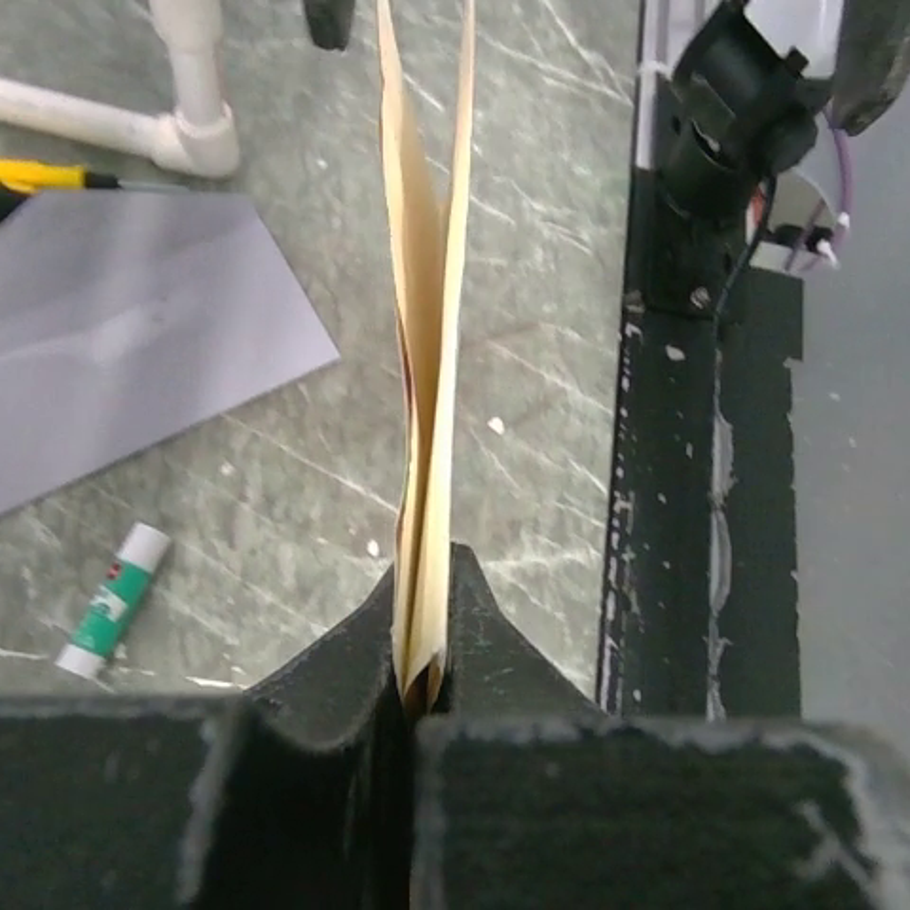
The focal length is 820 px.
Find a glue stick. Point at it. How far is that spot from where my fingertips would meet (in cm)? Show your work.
Where the fingertips would meet: pixel (442, 556), depth ≈ 14.9 cm
Glue stick: pixel (112, 607), depth ≈ 41.5 cm
Forward = object depth - fingertip depth = 41.5 - 14.9 = 26.6 cm
Right of the fingertips ≈ -17.9 cm
Down from the fingertips ≈ 5.8 cm
Total distance = sqrt(forward^2 + right^2 + down^2) = sqrt(26.6^2 + (-17.9)^2 + 5.8^2) = 32.6 cm
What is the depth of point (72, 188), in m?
0.502
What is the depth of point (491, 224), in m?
0.553
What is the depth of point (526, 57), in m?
0.611
